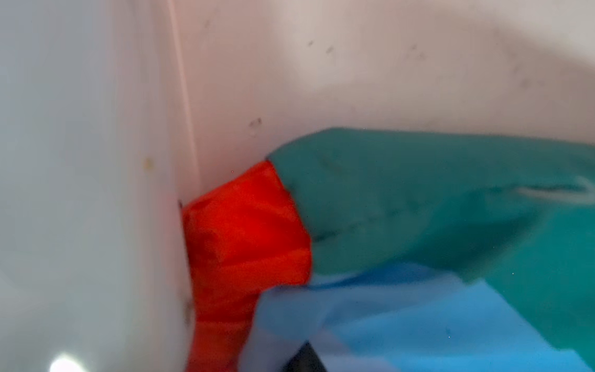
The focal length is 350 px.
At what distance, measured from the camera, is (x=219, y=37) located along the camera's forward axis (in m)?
0.075

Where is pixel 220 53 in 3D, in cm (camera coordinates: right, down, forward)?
(-1.7, -2.8, 7.6)

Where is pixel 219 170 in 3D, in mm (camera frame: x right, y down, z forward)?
(-19, -4, 84)

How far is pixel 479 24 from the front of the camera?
0.086m

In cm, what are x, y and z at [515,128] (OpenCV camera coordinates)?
(4.9, -1.3, 9.5)

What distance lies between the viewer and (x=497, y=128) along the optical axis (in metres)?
0.094

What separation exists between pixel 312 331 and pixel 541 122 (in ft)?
0.227

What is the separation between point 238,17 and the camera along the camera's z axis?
7.5cm

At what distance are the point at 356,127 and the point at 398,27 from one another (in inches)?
0.88

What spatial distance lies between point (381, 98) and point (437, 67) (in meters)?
0.013

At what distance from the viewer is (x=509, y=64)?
90 millimetres

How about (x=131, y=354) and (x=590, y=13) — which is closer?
(x=131, y=354)

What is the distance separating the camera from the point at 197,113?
0.079 m

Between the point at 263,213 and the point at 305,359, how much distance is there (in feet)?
0.116

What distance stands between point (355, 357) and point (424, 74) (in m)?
0.063

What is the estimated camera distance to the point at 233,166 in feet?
0.278

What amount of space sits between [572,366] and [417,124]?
6.5 cm

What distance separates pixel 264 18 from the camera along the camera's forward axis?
0.076m

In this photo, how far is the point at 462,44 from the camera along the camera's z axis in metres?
0.087
